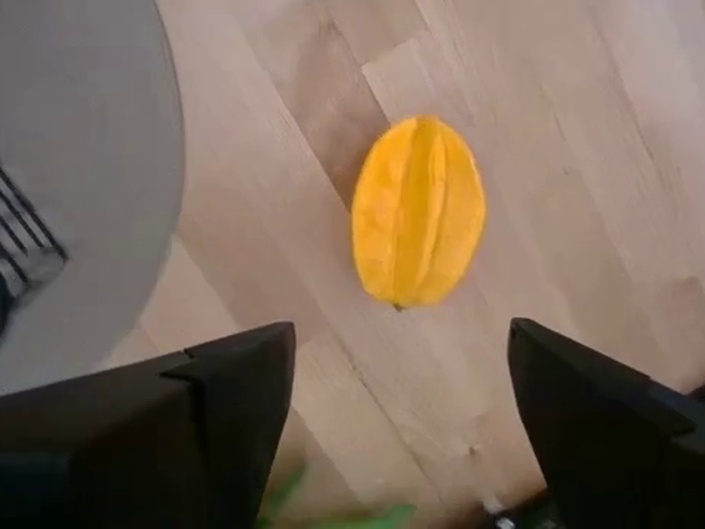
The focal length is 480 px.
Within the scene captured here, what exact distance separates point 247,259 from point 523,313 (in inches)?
7.24

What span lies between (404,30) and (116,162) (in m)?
0.178

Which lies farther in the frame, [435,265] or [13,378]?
[13,378]

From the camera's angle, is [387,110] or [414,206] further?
[387,110]

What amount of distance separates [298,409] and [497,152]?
204 mm

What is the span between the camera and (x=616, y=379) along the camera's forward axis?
0.070 m

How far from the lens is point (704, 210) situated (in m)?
0.329

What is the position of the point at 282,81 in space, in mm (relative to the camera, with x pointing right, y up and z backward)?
(-39, 102, -267)

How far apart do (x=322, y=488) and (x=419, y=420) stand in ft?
0.260

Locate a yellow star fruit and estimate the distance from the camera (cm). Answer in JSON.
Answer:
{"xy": [419, 209], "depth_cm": 23.6}

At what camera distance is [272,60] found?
0.264m

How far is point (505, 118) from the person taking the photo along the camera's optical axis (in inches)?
11.53

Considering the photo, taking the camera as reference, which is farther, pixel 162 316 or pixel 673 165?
pixel 673 165

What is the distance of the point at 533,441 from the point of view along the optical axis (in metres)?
0.086

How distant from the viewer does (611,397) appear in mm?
66

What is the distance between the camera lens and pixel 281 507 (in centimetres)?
31.6

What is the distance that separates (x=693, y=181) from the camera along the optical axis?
0.323 metres

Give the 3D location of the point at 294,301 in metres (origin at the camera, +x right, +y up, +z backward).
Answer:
(-0.036, -0.023, -0.292)
